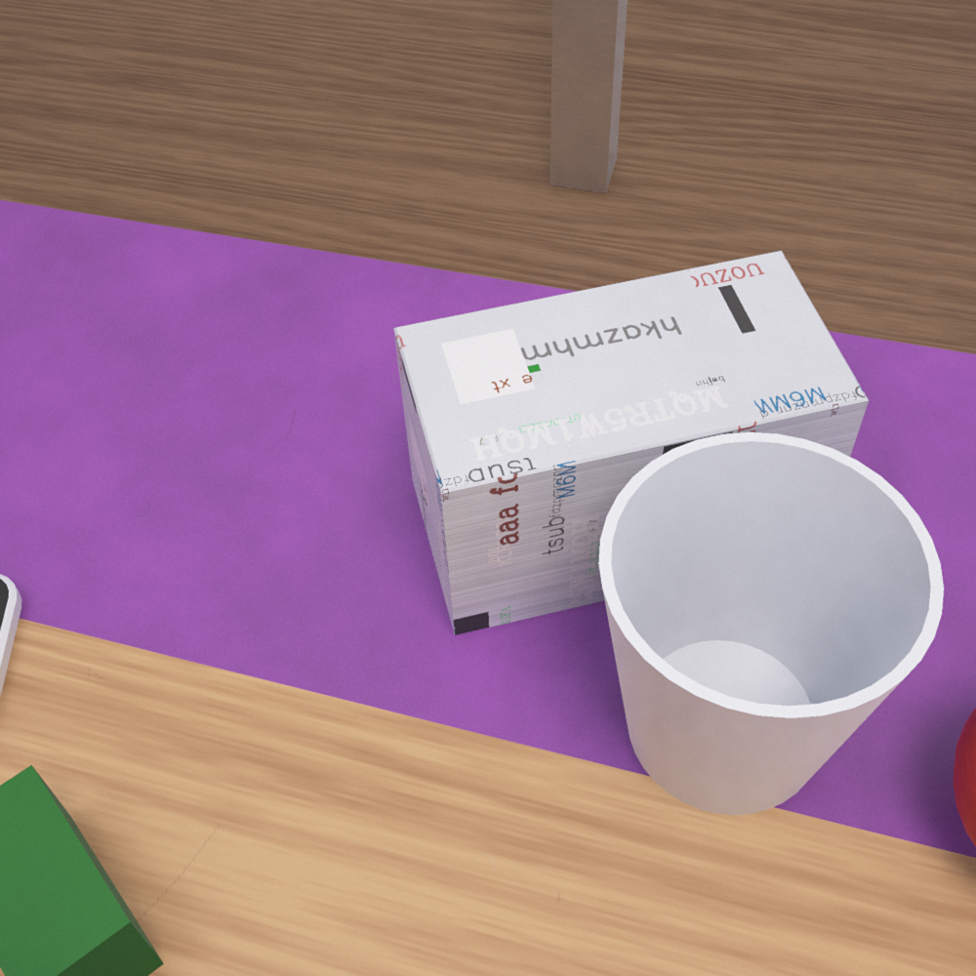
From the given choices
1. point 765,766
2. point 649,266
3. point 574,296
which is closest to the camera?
point 765,766

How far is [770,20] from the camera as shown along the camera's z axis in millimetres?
1914

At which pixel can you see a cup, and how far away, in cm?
[760, 611], 37.3 cm

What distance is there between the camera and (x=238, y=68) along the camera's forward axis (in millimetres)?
1876

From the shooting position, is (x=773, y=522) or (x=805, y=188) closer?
(x=773, y=522)

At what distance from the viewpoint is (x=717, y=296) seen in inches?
14.80

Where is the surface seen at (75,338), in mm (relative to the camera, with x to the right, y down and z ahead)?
(-160, -58, 480)

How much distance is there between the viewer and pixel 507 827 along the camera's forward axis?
1.171 feet

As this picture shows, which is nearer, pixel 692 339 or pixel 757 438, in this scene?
pixel 757 438

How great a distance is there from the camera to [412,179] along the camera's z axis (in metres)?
1.711

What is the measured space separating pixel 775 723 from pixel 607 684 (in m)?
0.105

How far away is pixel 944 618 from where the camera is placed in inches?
15.57

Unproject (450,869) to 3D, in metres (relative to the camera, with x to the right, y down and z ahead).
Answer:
(-0.011, 0.108, 0.350)

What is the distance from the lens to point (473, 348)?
0.365m

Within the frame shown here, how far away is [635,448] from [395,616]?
10.6cm

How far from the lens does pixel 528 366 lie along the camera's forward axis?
1.183 ft

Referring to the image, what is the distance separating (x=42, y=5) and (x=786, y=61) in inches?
46.45

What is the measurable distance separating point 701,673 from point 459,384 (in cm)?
11.6
